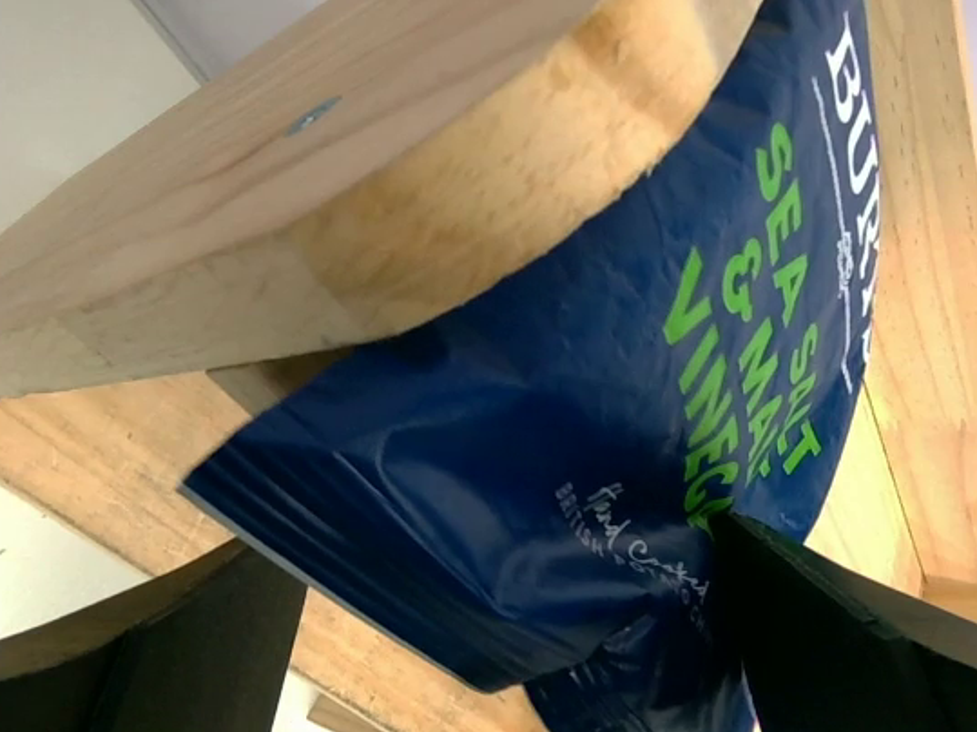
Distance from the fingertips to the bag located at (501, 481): 6.1 cm.
